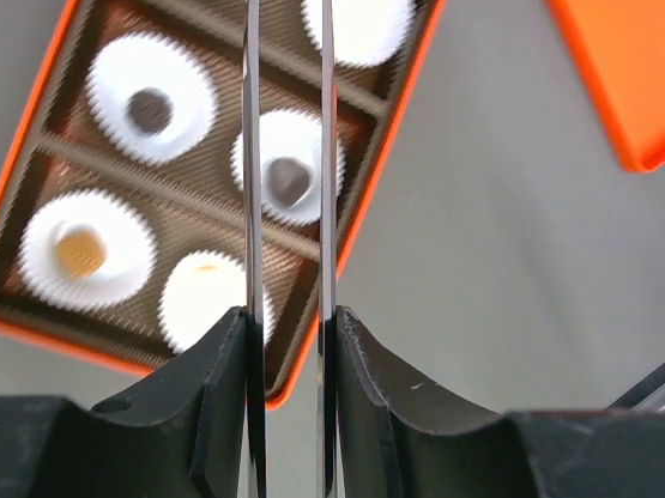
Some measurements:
Input: Can the hand, opened 5 centimeters, get around the frilled white paper cup at (x=135, y=66)?
Output: nope
Input: Depth estimate for the frilled white paper cup at (x=135, y=66), please. Use cm.
Output: 28.6 centimeters or so.
